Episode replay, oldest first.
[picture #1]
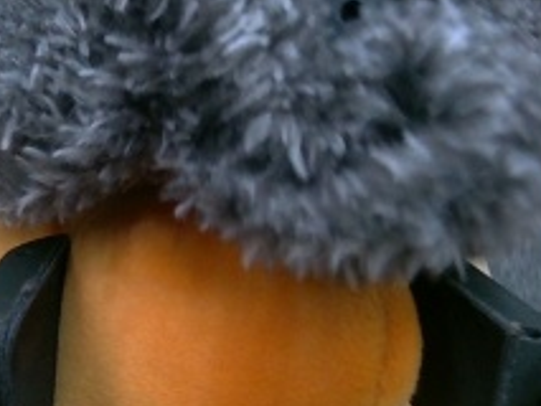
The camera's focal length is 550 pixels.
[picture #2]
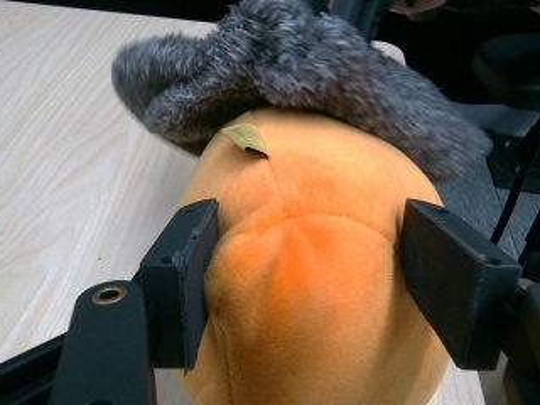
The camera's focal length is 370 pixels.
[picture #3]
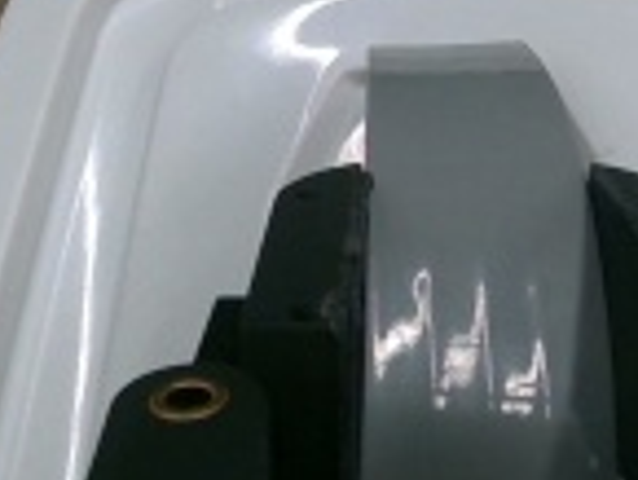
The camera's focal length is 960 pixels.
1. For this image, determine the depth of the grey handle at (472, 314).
93 mm
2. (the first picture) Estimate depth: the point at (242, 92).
65 mm
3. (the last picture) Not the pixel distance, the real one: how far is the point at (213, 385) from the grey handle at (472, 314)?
30 mm
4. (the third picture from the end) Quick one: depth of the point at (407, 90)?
67 mm
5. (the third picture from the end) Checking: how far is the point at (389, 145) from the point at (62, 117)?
41 mm
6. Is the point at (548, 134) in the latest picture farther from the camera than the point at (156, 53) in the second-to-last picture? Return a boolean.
false
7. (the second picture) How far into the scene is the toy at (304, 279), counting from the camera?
83 mm
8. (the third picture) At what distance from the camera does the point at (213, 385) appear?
74 mm
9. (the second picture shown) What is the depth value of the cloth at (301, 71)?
116 mm
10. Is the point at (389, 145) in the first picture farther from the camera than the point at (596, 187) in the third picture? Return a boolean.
false
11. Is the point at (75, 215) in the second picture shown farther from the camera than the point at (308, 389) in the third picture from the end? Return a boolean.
true
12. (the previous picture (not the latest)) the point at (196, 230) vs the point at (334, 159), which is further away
the point at (334, 159)
